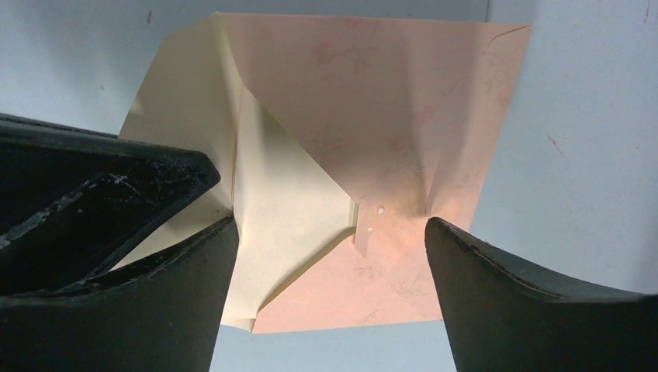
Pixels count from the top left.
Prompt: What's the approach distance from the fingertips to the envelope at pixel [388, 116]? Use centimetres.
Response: Something like 2.6 centimetres.

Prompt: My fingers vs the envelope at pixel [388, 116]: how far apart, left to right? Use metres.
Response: Probably 0.023 metres right.

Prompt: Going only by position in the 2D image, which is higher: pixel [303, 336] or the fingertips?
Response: In the 2D image, the fingertips appear higher than pixel [303, 336].

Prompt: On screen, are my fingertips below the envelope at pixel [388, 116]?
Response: Yes.

